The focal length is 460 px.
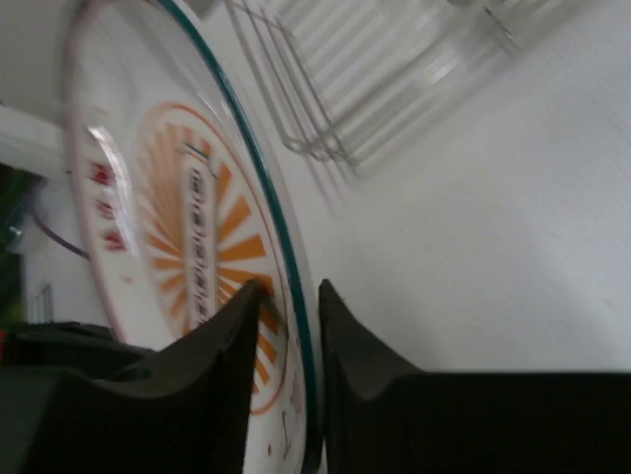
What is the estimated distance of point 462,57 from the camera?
46.6 centimetres

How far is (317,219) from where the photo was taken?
535mm

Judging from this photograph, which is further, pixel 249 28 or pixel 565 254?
pixel 249 28

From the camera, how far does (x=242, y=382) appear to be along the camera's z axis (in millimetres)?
95

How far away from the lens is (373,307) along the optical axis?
46.7 cm

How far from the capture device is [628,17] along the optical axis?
1.251 feet

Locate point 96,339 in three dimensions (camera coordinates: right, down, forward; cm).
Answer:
(-11.6, 5.5, 24.2)

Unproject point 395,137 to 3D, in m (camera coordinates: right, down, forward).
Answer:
(0.086, -0.107, 0.494)

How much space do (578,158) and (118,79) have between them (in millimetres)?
357

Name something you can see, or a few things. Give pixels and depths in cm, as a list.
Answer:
- plate [168,221]: 19.4 cm

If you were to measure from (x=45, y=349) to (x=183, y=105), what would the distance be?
17.7 centimetres

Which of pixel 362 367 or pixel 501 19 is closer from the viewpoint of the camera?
pixel 362 367

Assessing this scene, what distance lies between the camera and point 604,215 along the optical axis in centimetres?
36.1

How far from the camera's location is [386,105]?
0.510m

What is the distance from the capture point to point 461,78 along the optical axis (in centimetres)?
46.2

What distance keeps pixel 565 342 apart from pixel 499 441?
15.01 inches

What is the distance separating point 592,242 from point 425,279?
14.2 centimetres
